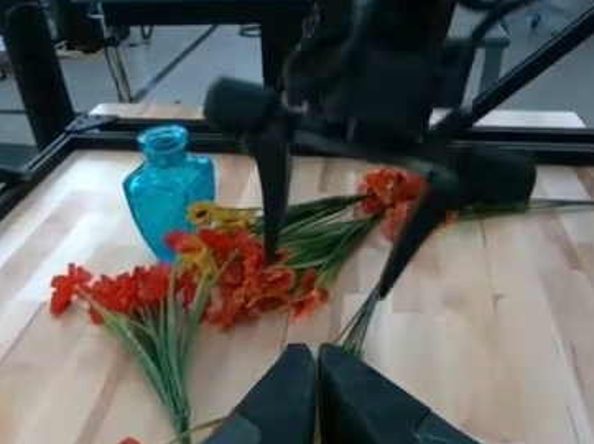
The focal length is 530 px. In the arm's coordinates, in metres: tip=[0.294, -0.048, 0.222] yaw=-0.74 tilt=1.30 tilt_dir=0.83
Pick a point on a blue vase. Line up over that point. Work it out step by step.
Blue vase: at (168, 185)
Going straight down, the gripper lands: below the picture
Gap right in the picture ≈ -0.100 m
Gap up in the picture ≈ 0.361 m
Picture right, in the arm's axes = (cos(yaw), sin(yaw)) = (cos(-0.74), sin(-0.74)) = (0.738, -0.674)
Picture up, in the arm's axes = (-sin(yaw), cos(yaw)) = (0.674, 0.738)
Move = gap right × picture right + gap up × picture up = -0.100 × (0.738, -0.674) + 0.361 × (0.674, 0.738) = (0.170, 0.334) m
New position = tip + move = (0.294, -0.048) + (0.170, 0.334) = (0.464, 0.286) m
Length of the move = √(0.170² + 0.334²) = 0.375 m
Lined up before moving (within 0.02 m)? 0.375 ≥ 0.02, so no
